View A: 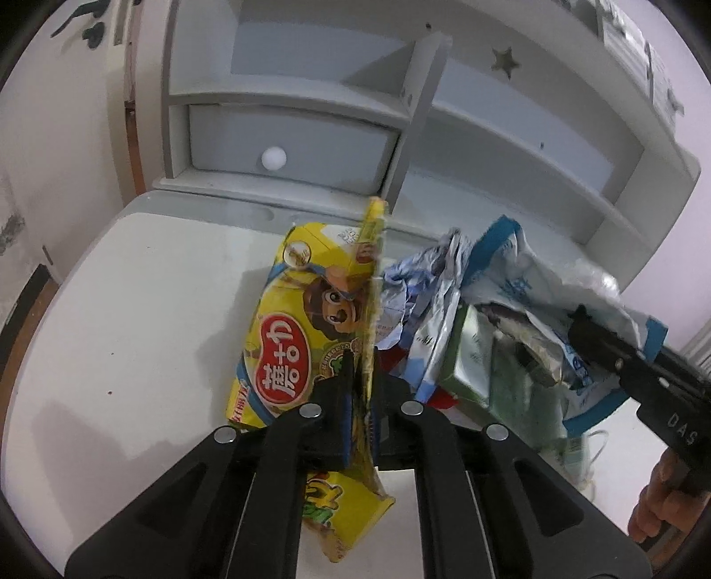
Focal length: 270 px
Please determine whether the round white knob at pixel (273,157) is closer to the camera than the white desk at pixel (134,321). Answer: No.
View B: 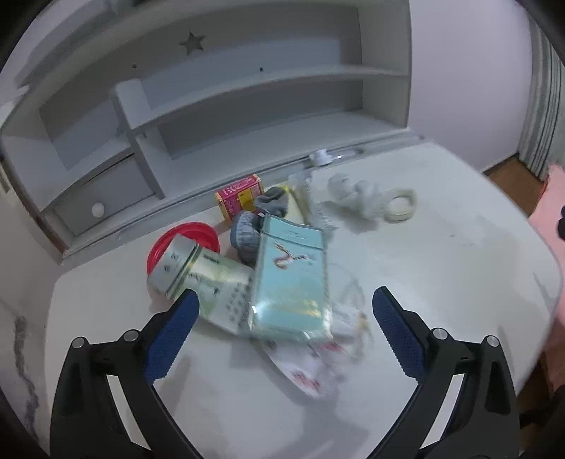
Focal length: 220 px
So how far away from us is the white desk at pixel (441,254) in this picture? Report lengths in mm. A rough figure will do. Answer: 186 millimetres.
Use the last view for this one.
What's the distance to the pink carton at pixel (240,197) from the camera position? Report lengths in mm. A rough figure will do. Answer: 227 millimetres.
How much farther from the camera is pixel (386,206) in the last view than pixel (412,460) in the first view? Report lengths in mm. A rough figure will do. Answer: 174 millimetres.
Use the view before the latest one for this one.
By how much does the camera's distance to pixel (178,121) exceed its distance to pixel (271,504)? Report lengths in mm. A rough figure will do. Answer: 141 millimetres.
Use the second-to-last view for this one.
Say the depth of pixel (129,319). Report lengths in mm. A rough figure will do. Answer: 131 millimetres.
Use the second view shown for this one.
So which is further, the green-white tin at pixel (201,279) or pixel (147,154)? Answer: Pixel (147,154).
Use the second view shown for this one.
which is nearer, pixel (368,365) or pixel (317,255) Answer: Pixel (368,365).
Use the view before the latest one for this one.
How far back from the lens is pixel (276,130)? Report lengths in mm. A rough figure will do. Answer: 202 millimetres.
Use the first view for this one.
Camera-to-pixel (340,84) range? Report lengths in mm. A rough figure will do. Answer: 238 millimetres.
